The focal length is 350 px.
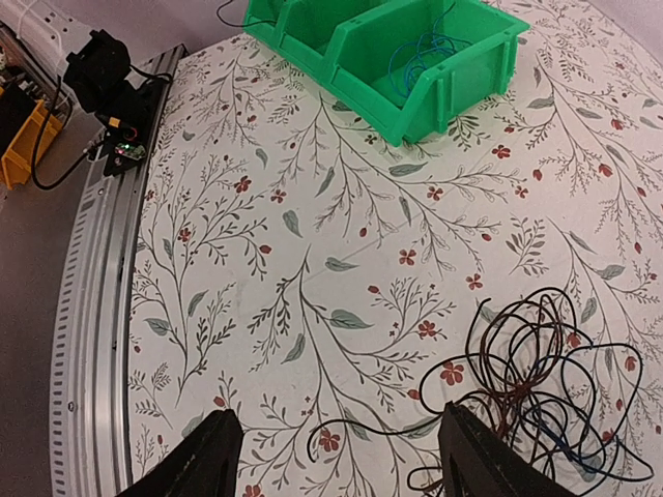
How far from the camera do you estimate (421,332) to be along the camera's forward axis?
0.783 feet

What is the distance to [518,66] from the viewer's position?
0.334 metres

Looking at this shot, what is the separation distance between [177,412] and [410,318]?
20.3 centimetres

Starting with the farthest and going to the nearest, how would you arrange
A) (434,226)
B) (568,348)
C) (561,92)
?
1. (561,92)
2. (434,226)
3. (568,348)

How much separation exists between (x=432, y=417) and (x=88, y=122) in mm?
700

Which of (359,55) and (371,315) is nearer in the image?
(371,315)

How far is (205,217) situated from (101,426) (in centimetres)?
23.5

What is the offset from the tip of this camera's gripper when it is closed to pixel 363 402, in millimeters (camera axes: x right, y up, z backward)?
(19, -55, -133)

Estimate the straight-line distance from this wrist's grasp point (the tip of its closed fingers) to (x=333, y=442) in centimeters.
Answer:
14.9

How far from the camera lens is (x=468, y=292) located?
243mm

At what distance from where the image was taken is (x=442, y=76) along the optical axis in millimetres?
246

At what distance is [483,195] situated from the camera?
274mm

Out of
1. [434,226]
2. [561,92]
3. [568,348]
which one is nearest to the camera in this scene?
[568,348]

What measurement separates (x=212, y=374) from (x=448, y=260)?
20.5 cm

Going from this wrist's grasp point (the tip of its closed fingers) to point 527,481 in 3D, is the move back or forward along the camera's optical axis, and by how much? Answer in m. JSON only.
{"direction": "back", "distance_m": 0.041}

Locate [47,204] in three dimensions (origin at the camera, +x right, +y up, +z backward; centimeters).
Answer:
(-46.7, 6.9, -44.4)

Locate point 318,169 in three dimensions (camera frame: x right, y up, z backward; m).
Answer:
(-0.014, 0.072, -0.327)

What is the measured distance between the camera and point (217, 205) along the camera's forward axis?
338mm

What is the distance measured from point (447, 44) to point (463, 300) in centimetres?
30.5

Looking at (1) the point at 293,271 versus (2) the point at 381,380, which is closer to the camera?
(2) the point at 381,380

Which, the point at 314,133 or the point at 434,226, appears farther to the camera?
the point at 314,133

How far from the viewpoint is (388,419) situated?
0.217 metres

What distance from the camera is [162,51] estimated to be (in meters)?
0.570

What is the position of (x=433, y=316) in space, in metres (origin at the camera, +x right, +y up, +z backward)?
(0.072, -0.050, -0.242)

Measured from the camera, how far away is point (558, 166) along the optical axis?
0.880 feet

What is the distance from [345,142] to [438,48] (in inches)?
6.90

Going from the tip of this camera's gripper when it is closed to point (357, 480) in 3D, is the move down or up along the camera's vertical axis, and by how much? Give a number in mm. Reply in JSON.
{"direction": "down", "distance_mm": 105}
